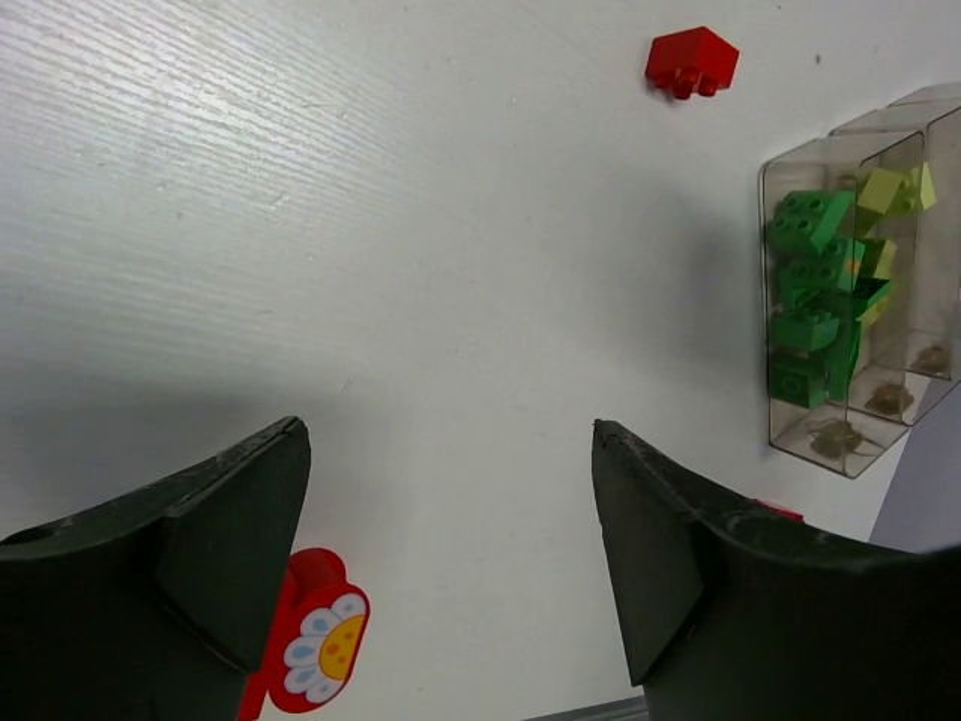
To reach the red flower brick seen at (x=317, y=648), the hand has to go left.
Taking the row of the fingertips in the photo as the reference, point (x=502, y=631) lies below it.
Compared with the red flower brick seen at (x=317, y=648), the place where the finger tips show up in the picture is higher.
